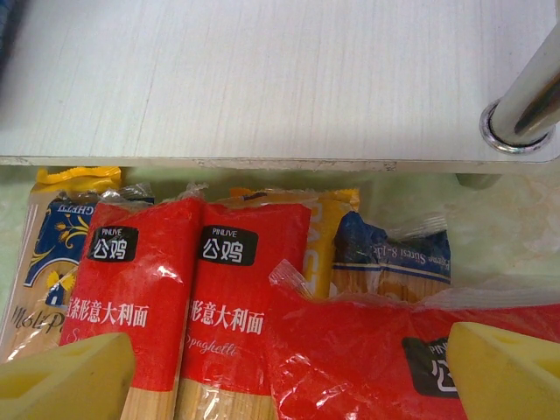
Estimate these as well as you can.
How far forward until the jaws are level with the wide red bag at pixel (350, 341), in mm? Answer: Approx. 38 mm.
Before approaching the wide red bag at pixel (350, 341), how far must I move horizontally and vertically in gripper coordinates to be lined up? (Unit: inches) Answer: You'd move 1.1 in to the right and 1.5 in down.
